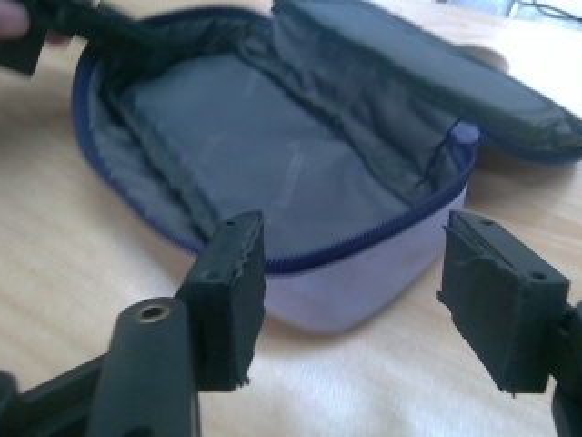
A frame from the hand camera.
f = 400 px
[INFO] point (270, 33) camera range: 269mm.
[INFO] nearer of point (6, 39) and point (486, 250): Point (486, 250).
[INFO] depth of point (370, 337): 157mm.
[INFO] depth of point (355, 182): 202mm.
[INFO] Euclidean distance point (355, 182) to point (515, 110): 82mm.
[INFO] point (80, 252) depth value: 191mm.
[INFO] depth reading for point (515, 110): 174mm.
